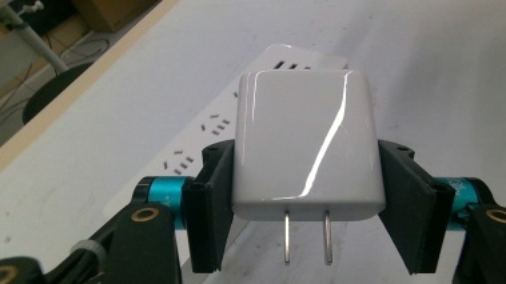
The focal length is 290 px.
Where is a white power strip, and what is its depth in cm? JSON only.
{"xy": [178, 162], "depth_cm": 21.9}
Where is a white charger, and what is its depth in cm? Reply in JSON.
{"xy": [309, 179], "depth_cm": 9.5}
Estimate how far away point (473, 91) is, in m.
0.236
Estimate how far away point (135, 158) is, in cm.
27.7
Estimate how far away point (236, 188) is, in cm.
9.5
